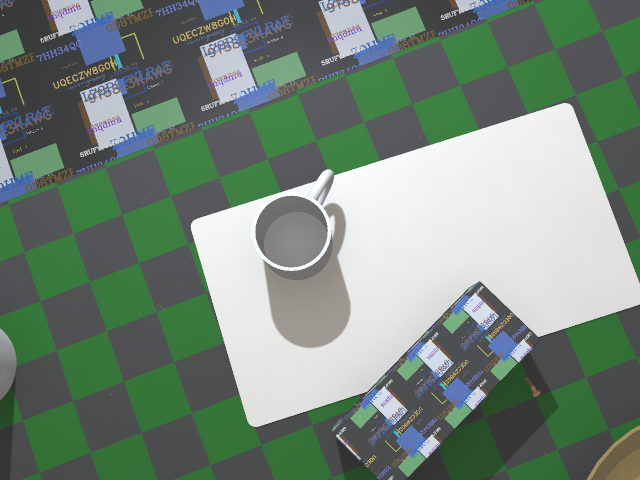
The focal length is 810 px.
### Is the mug at (295, 231) out past 50 cm from the camera? True or false?
true

### How much is the distance from the mug at (295, 231) to the box at (435, 385)?
20.3 cm

### depth from camera for the box at (435, 385)
70.0 cm

### Estimate the real-world distance between the spot at (486, 317) and the spot at (477, 334).
1.7 cm

### i need the depth for the spot at (77, 130)
149.8 cm

### how far away is the spot at (456, 335) from the camera in this shot
70.6 cm

